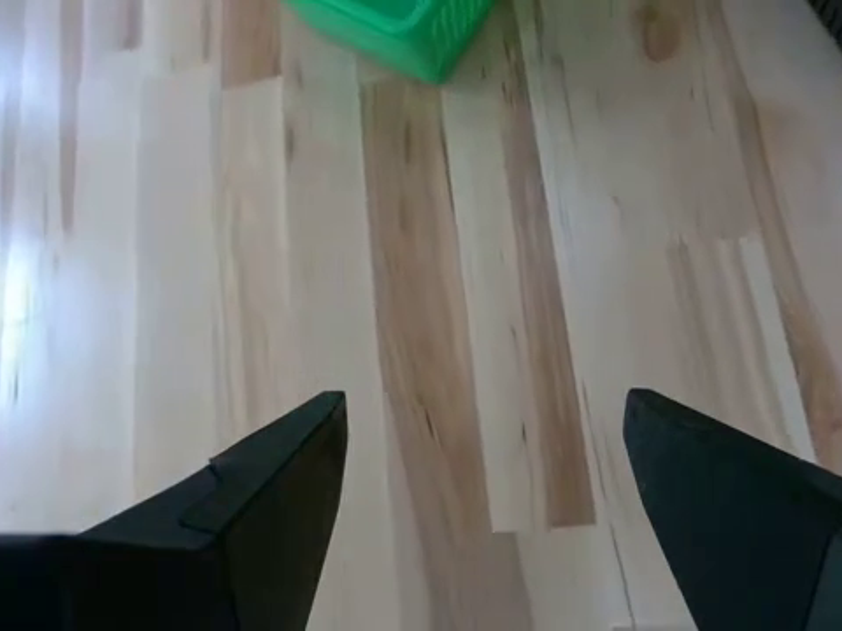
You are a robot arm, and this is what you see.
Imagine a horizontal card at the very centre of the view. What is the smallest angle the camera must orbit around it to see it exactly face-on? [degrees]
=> 19
